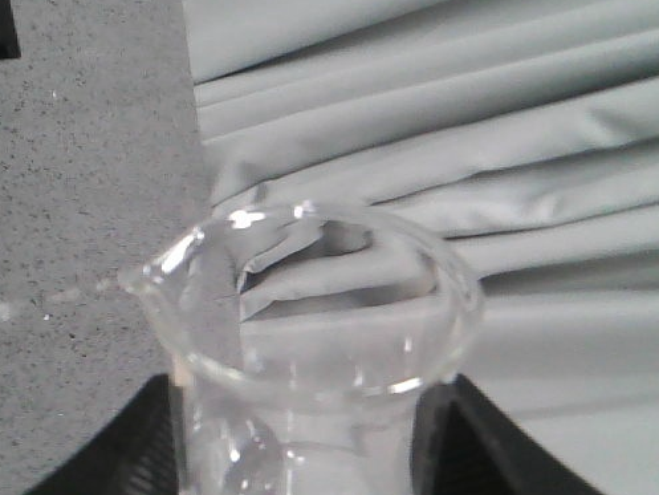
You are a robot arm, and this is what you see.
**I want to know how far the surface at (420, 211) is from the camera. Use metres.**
0.530

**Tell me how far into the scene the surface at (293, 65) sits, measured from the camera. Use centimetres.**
60.7

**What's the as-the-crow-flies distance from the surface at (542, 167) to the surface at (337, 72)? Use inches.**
7.6

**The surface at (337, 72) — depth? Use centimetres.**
57.0

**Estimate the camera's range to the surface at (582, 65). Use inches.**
19.7

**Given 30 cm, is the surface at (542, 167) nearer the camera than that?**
No

